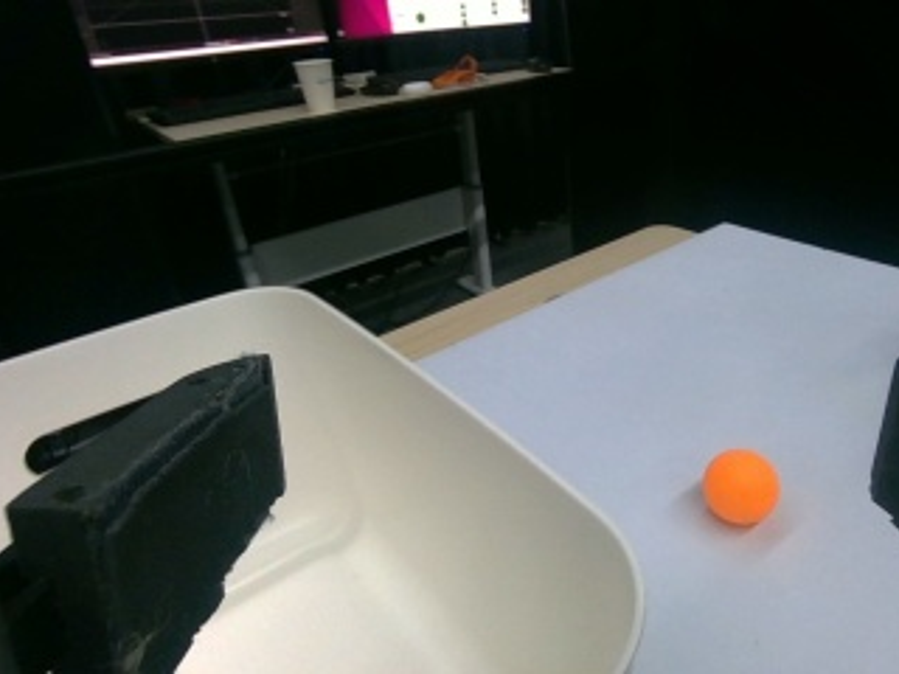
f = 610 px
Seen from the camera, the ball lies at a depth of thirty-two centimetres.
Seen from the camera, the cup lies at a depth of one hundred thirty-one centimetres.
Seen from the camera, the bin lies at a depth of twenty-one centimetres.
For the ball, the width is four centimetres.
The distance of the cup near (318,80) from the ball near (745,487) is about one hundred thirty centimetres.
